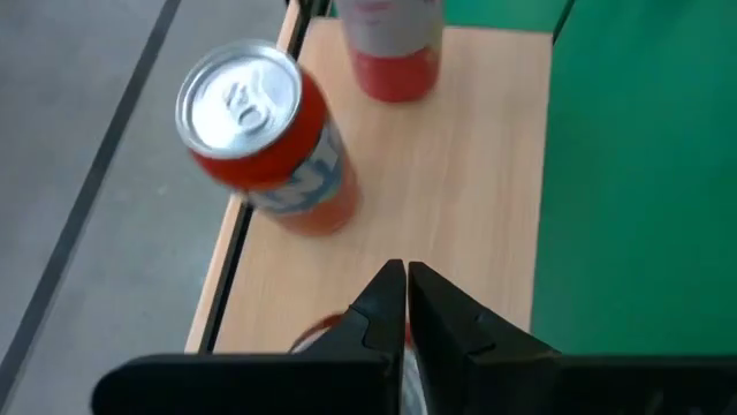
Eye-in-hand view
will need to grip the orange-red Fanta can near <259, 134>, how wide is it 2.2 in.
checking depth order, the orange-red Fanta can near <259, 134> or the red Fanta can near <393, 28> nearer the camera? The orange-red Fanta can.
